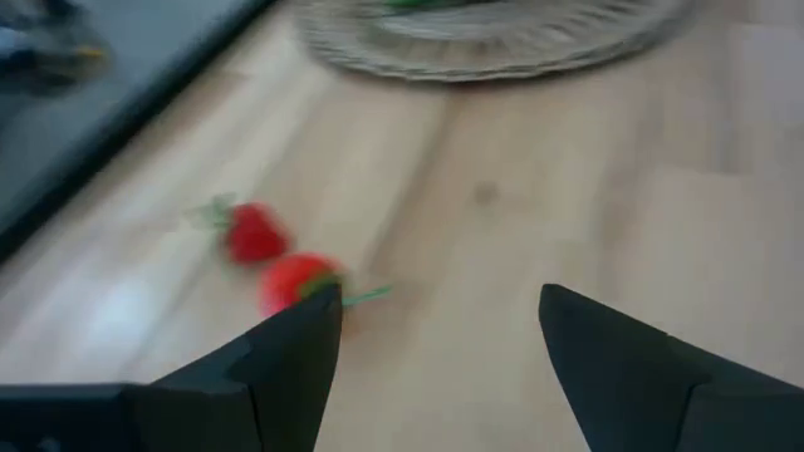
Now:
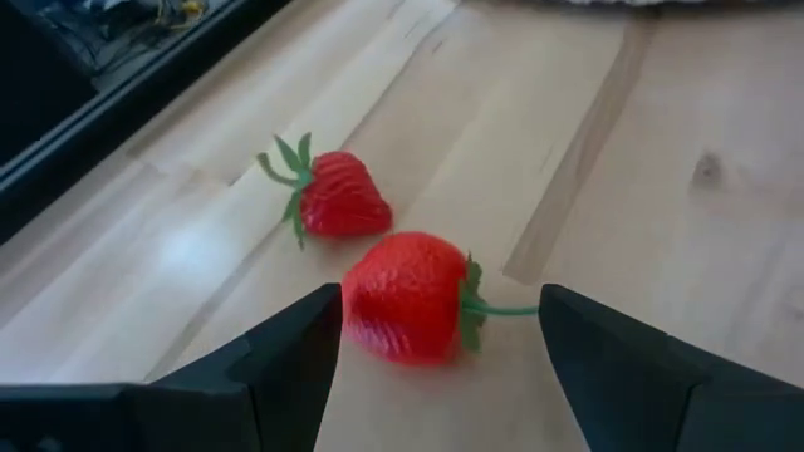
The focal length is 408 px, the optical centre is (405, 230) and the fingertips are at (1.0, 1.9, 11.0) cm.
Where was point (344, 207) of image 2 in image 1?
[257, 240]
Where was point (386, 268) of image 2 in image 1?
[286, 279]
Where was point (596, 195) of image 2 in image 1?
[420, 215]
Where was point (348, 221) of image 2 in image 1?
[261, 250]
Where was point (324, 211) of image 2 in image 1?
[245, 244]
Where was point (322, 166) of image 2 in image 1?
[239, 215]
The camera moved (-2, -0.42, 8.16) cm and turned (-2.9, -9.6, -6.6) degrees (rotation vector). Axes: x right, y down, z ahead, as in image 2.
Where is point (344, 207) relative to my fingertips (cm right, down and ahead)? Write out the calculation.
Same point in image 1: (257, 240)
Lens distortion: small, but the shift is too small to rely on once the turn is undone
Depth ~ 14.6 cm
Right of the camera = (x - centre x) * depth / focal length = (344 - 405) * 14.6 / 408 = -2.2 cm
Down from the camera = (y - centre y) * depth / focal length = (207 - 230) * 14.6 / 408 = -0.8 cm
Offset = (right, down, depth) - fingertips = (-2.2, -0.8, 14.6) - (1.0, 1.9, 11.0) = (-3.2, -2.7, 3.6) cm
Between the fingers? no
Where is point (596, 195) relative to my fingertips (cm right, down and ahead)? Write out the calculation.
Same point in image 1: (420, 215)
Lens distortion: small
Corrected for the turn = (420, 215) rotated by (2.9, 9.6, 6.6) degrees = (492, 200)
Shift in x = 492 - 596 = -104 px
Pixels from centre = 492 - 405 = 87 px
Depth = (focal length * move right - pixels from centre * move ahead) / shift = (408 * (-2) - 87 * 8.16) / (-104) = (-816 - 709.92) / (-104) = -1525.92 / (-104) = 14.7 cm
Right of the camera = (x - centre x) * depth / focal length = (596 - 405) * 14.7 / 408 = 6.9 cm
Down from the camera = (y - centre y) * depth / focal length = (195 - 230) * 14.7 / 408 = -1.3 cm
Offset = (right, down, depth) - fingertips = (6.9, -1.3, 14.7) - (1.0, 1.9, 11.0) = (5.9, -3.2, 3.7) cm
Between the fingers? no
